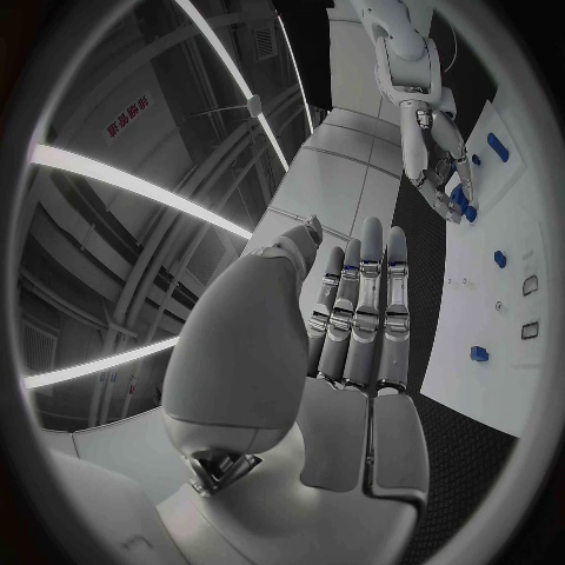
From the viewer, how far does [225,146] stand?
2105 mm

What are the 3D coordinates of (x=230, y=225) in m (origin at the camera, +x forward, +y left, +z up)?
(1.931, 0.693, 0.589)

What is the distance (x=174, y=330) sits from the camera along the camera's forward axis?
2634 mm

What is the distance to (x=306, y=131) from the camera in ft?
11.919

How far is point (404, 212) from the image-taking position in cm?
50.6

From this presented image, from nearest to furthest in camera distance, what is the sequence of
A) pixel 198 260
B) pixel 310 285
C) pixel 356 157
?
pixel 310 285 < pixel 356 157 < pixel 198 260

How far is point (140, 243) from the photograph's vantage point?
5.714 ft

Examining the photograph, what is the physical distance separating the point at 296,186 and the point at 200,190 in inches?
55.27

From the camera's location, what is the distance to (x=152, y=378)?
7.208 ft

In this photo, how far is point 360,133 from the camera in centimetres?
198.8

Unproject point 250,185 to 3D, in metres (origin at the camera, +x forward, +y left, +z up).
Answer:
(3.095, 0.723, 1.638)

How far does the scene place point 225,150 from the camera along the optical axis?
2125 millimetres

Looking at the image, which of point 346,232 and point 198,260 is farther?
point 198,260

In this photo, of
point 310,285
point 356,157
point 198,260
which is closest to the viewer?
point 310,285

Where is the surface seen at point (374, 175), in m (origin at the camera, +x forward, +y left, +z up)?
(1.612, -1.089, 1.039)

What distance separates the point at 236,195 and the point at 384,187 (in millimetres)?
2550

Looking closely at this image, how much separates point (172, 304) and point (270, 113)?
3.432m

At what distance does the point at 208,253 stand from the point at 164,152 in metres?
1.626

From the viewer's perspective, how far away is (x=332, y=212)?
4.940 feet

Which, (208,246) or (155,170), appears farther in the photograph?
(208,246)

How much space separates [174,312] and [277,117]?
12.305ft

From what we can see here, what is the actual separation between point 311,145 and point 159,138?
2156 mm

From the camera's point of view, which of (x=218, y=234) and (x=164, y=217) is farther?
(x=218, y=234)
